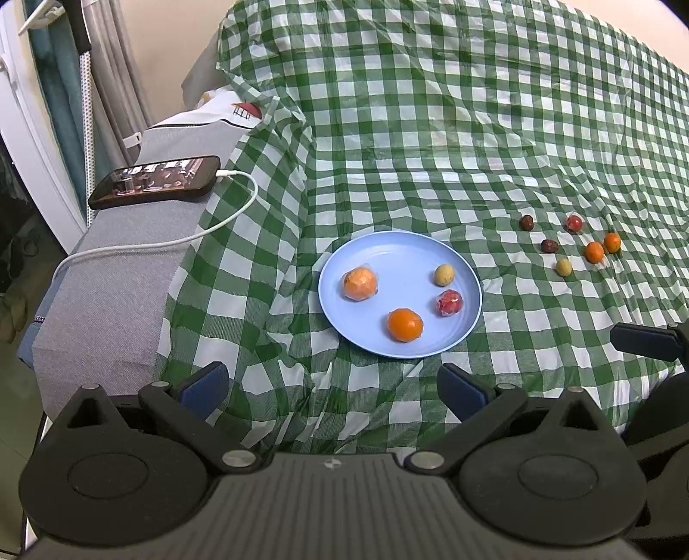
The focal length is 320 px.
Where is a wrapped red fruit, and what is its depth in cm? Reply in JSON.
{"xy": [449, 303], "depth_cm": 35.7}
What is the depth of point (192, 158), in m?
0.341
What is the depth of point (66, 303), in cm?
20.1
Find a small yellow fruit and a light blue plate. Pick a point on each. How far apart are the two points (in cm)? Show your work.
Small yellow fruit: pixel (444, 275), depth ≈ 39.4 cm
Light blue plate: pixel (388, 254), depth ≈ 43.7 cm
Difference across the image ≈ 7.3 cm
Depth difference = 43.7 - 39.4 = 4.3 cm
Straight-line distance = √(difference across the image² + depth difference²) = √(7.3² + 4.3²) = 8.5 cm
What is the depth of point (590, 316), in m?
0.348
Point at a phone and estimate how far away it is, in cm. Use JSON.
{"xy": [157, 181], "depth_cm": 30.8}
